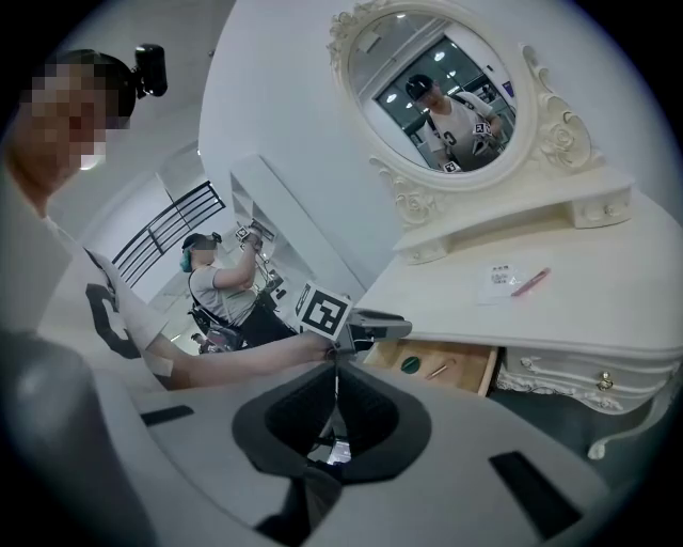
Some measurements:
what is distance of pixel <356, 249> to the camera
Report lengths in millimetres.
1021 millimetres
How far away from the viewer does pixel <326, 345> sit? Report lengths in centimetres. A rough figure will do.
25 centimetres
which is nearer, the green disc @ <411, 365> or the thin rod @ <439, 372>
the thin rod
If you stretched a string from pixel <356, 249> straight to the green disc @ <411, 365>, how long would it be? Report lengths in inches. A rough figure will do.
30 inches
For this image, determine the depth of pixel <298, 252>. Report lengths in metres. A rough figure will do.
1.09 metres
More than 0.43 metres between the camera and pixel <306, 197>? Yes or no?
yes
